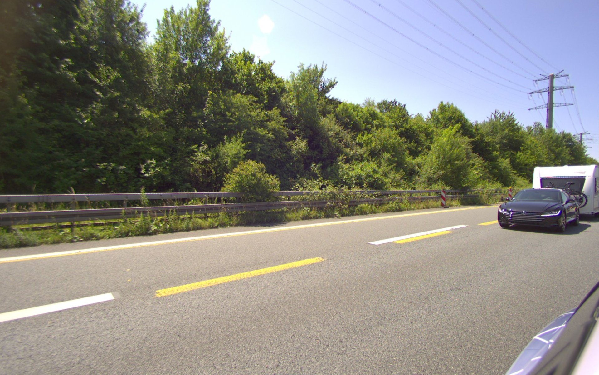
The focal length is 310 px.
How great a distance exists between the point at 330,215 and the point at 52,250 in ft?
34.1

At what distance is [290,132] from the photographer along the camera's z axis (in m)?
19.7

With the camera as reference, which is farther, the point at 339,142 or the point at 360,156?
the point at 360,156

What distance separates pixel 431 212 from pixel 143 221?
1426 centimetres

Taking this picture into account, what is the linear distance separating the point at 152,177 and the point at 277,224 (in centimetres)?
593

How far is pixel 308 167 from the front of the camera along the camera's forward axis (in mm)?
19208

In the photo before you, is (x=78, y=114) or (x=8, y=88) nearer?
(x=8, y=88)

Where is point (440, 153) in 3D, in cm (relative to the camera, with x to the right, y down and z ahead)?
(1245, -249, 2655)

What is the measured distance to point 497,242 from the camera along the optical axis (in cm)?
794

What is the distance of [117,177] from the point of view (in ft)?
43.7

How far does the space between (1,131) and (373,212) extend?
15.6 meters

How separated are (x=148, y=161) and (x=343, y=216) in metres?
9.22

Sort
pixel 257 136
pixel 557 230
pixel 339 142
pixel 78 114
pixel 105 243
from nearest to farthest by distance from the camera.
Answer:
pixel 105 243 → pixel 557 230 → pixel 78 114 → pixel 257 136 → pixel 339 142

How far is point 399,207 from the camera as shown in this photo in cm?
1819

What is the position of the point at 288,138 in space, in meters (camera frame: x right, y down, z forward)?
(-0.47, -2.76, 19.77)

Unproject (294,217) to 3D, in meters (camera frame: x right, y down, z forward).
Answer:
(-0.03, 1.37, 13.05)

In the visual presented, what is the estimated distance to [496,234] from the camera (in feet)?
30.7

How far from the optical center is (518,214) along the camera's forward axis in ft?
33.7

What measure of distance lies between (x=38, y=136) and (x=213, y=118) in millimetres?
7524

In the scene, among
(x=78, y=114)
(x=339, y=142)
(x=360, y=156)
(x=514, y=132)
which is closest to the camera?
(x=78, y=114)

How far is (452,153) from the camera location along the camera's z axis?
26.5m

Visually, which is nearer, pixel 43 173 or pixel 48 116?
pixel 43 173

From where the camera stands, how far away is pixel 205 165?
14741mm
